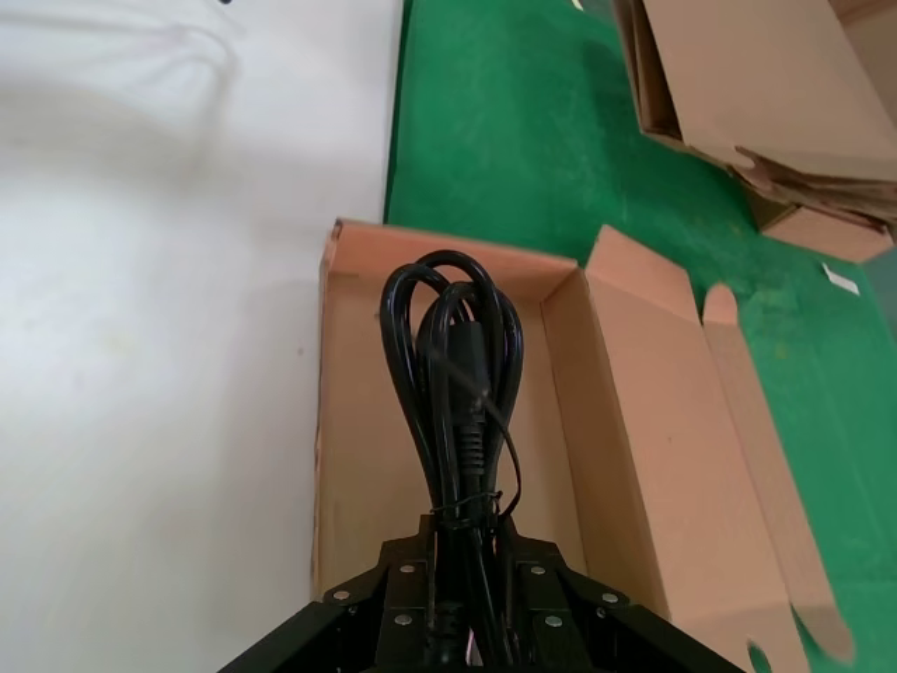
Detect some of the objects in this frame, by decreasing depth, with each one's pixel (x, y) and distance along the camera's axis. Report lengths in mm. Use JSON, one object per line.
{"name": "flattened cardboard box", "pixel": [833, 236], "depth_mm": 630}
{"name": "open cardboard box", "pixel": [809, 87], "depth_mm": 488}
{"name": "open cardboard box", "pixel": [622, 426], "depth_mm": 349}

